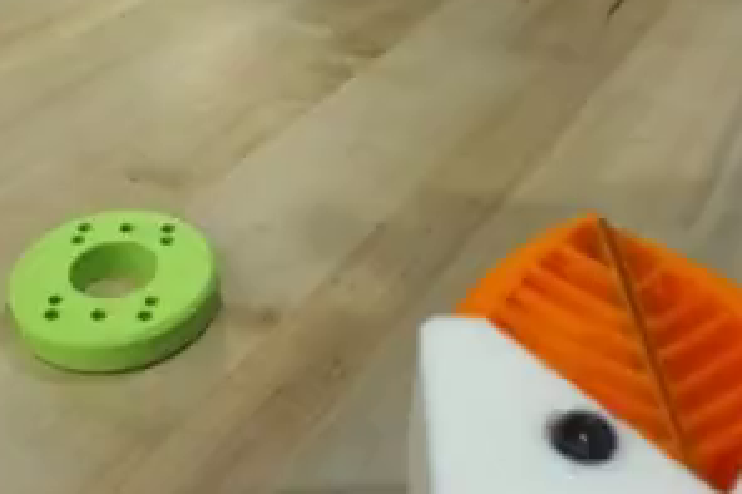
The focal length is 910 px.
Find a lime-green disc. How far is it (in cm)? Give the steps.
Position in the image: (94, 332)
Endpoints: (12, 317), (214, 267)
Apparent span = sqrt((214 - 12)^2 + (317 - 267)^2) = 208 px
True span: about 8.5 cm
Depth = focal length * true span / apparent span = 910 * 8.5 / 208 = 37.2 cm
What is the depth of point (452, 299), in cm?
42.1
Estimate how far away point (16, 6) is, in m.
0.650
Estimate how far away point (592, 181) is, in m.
0.499
